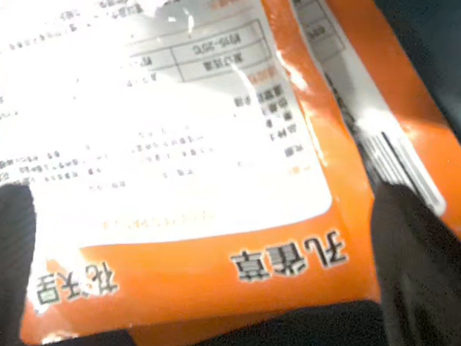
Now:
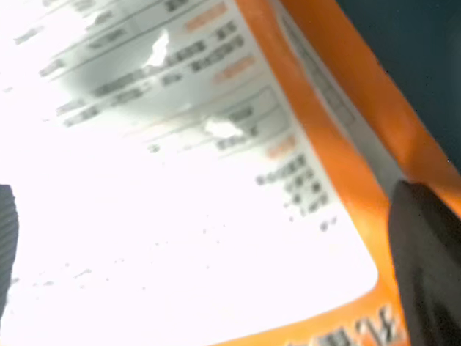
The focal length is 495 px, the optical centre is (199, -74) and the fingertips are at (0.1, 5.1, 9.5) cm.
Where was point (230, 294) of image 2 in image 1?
[205, 197]
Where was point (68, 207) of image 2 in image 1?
[65, 98]
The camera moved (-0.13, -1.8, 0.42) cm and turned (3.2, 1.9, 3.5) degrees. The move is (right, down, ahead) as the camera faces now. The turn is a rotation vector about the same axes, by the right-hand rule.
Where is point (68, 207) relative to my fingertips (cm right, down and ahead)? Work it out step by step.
Match in image 1: (65, 98)
Lens distortion: small, but non-square pixels can throw off triangulation
Depth by eye: about 12.2 cm
Right of the camera: about -3.2 cm
Down from the camera: about 6.5 cm
From the fingertips = (right, down, depth) - fingertips = (-3.2, 6.5, 12.2) - (0.1, 5.1, 9.5) = (-3.3, 1.4, 2.7) cm
Between the fingers? no
